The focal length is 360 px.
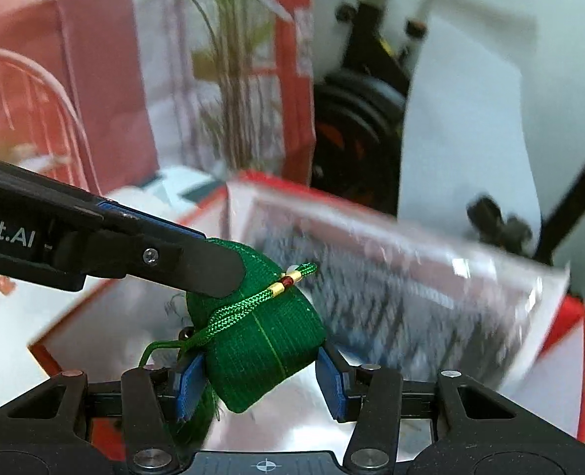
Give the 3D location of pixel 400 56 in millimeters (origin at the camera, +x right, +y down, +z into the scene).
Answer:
(245, -401, 722)

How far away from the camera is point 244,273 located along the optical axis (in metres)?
0.131

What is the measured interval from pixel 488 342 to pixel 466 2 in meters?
0.948

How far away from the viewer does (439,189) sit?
0.711 m

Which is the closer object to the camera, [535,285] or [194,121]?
[535,285]

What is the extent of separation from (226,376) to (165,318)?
167mm

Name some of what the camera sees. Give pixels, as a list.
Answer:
- box (575, 362)

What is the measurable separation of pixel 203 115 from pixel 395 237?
47.9 cm

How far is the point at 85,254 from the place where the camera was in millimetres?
76

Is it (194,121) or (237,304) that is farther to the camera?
(194,121)

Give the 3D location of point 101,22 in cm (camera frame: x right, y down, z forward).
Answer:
(-24.7, -29.6, 38.4)

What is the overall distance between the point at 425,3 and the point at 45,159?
0.991 meters

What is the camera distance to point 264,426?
0.861 ft

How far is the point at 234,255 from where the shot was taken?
5.18 inches

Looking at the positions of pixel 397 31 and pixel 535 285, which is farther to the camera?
pixel 397 31

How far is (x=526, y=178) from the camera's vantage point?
27.92 inches

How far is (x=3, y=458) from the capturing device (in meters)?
0.041

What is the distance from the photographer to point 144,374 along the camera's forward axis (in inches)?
3.42
